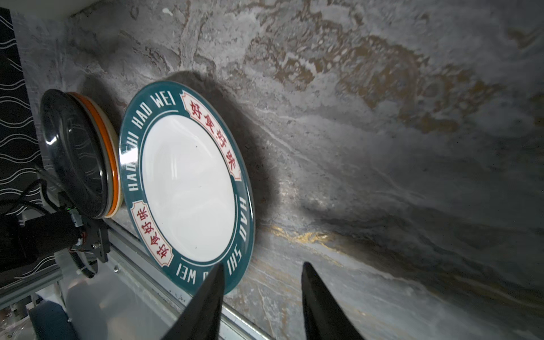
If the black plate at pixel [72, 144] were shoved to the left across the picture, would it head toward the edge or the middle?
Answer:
The edge.
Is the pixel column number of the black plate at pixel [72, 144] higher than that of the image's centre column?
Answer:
No.
